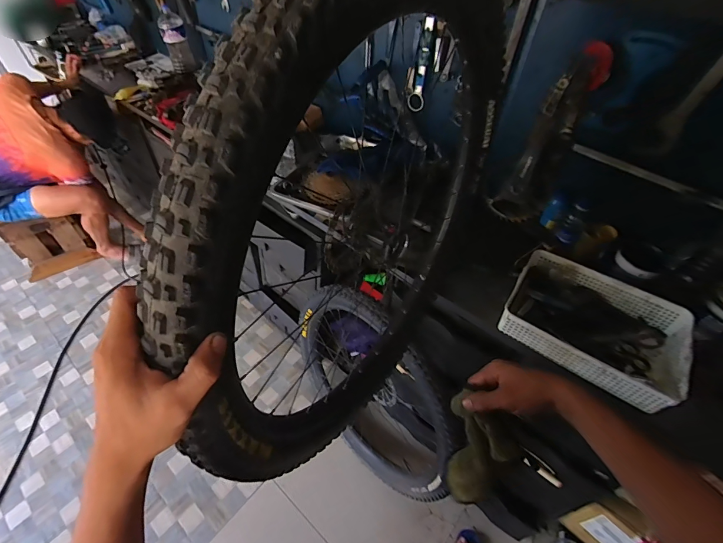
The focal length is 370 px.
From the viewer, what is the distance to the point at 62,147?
1506 millimetres

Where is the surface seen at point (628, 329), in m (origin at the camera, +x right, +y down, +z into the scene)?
(0.602, 0.129, 0.875)

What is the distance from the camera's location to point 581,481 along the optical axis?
2.978 feet

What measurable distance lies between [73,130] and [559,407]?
6.391 feet

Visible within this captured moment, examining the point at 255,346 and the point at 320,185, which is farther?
the point at 255,346

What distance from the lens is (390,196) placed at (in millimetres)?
1268

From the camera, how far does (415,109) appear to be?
1.12 meters

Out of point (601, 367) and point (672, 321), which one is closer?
point (601, 367)

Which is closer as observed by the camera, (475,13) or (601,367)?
(475,13)

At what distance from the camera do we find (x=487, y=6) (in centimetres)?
49.3

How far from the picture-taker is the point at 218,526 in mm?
1297

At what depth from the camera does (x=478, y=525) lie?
4.301 ft

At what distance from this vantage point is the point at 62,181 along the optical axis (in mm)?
1578

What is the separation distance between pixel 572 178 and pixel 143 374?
106.2 cm

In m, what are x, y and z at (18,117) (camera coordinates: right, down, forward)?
(-1.394, -0.624, 1.408)

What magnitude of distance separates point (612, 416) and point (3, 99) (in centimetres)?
212.9

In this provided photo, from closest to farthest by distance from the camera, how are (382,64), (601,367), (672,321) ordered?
(601,367), (672,321), (382,64)

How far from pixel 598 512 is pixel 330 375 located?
0.91 meters

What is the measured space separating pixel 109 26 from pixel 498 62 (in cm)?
237.3

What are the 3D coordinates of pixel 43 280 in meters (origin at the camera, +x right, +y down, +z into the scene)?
(-1.755, 0.047, 1.959)

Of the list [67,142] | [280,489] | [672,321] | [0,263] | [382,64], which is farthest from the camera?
[0,263]

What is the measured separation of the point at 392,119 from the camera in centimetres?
113.4

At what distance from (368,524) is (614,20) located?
156.8 cm
